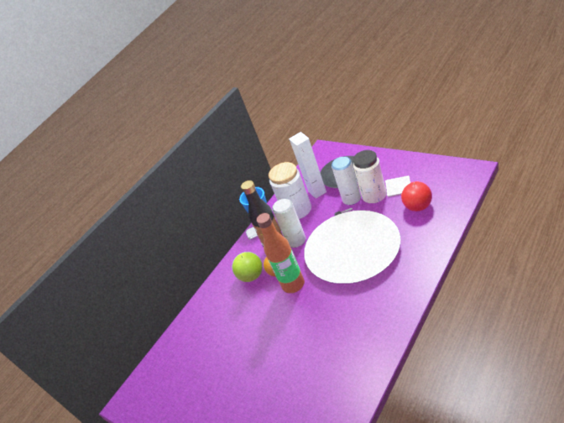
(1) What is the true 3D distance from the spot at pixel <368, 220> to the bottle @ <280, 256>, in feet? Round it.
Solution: 1 foot.
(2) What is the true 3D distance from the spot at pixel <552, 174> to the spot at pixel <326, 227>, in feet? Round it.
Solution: 5 feet.
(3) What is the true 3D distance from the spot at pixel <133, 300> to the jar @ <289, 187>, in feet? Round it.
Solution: 2 feet.
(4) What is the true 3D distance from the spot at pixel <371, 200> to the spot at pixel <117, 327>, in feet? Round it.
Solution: 3 feet.
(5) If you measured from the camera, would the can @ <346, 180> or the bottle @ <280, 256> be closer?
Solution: The bottle.
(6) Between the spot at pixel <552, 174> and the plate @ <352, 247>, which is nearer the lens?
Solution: The plate @ <352, 247>.
